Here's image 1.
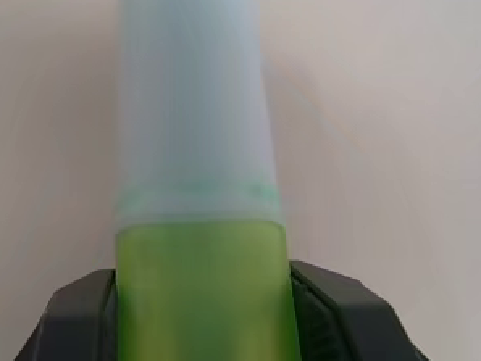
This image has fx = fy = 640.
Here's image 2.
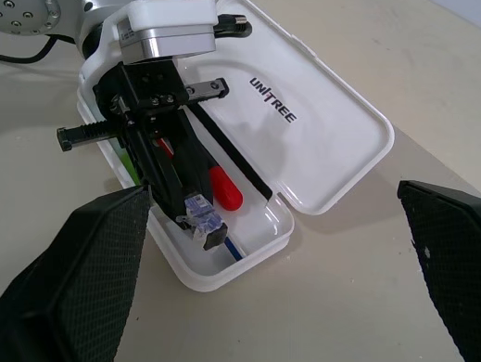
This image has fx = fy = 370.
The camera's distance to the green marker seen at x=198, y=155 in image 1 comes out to 93 millimeters.
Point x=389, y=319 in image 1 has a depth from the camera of 74 millimeters.
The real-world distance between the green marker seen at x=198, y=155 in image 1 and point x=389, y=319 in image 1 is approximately 36 millimeters.
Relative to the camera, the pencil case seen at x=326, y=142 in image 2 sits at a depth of 260 millimeters.
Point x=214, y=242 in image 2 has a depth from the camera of 207 millimeters.
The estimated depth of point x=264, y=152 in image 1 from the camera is 99 millimeters.
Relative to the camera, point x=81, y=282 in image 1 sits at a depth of 84 millimeters.
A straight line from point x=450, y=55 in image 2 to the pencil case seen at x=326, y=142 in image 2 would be 315 millimeters long.
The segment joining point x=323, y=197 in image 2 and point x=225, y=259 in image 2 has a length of 79 millimeters.
